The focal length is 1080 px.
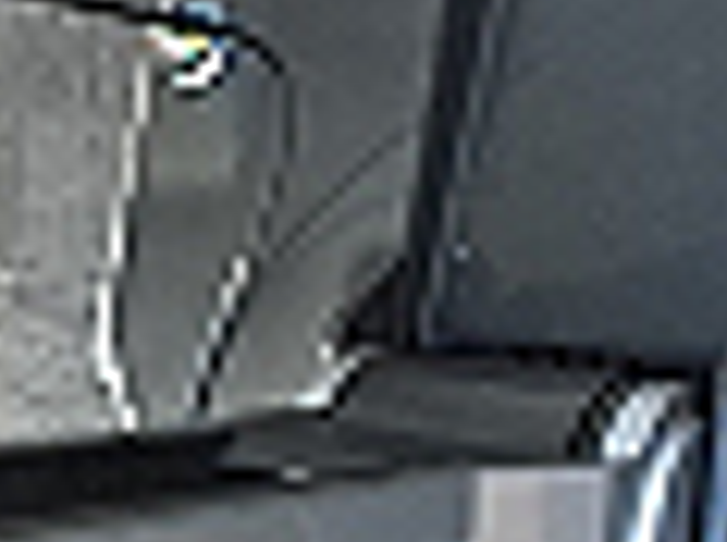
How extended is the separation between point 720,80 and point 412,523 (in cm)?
33.2

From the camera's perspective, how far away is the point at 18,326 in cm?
121.1

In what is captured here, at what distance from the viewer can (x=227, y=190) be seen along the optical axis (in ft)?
2.220

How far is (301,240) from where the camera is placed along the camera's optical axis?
2.086 ft

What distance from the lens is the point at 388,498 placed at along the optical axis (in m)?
0.316

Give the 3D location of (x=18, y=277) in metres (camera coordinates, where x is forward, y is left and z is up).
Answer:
(1.211, 0.386, -0.007)

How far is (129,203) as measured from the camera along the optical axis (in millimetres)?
725

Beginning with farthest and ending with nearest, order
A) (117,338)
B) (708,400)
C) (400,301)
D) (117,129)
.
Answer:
(117,129), (117,338), (400,301), (708,400)

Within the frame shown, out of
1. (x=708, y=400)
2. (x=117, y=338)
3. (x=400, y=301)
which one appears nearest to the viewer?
(x=708, y=400)

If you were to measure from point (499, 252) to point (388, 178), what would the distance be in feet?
0.249

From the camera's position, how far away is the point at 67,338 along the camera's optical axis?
1.167 m

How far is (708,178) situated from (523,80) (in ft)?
0.421

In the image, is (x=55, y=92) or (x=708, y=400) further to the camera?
(x=55, y=92)

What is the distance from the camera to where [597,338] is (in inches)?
21.43

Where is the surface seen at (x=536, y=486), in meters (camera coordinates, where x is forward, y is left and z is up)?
(0.369, -0.060, -0.075)

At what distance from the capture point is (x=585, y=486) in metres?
0.388

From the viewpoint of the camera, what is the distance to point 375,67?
63.1 cm

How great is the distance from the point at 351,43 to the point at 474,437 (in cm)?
28.9

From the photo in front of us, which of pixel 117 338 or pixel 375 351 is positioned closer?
pixel 375 351

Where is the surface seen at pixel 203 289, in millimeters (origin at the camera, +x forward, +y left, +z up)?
(671, 99, -12)

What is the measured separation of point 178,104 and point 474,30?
20.5 cm

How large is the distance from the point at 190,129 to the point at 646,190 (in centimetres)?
30.2

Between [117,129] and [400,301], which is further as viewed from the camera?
[117,129]
